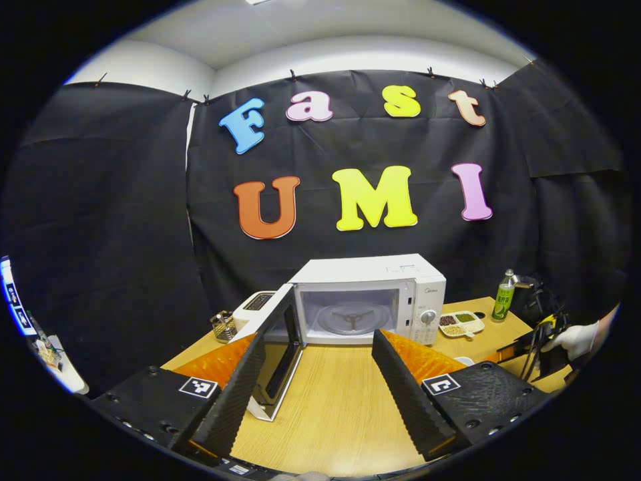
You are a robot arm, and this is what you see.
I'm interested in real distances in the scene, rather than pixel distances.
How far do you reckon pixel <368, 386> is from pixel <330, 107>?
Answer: roughly 1.167 m
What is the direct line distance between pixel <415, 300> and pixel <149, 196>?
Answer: Around 1.050 m.
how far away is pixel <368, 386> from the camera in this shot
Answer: The depth is 0.362 m.
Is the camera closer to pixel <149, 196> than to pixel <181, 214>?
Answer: yep
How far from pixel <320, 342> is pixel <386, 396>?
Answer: Roughly 0.283 m in a straight line.
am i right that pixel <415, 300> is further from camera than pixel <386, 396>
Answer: yep
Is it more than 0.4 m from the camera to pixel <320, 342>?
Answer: yep
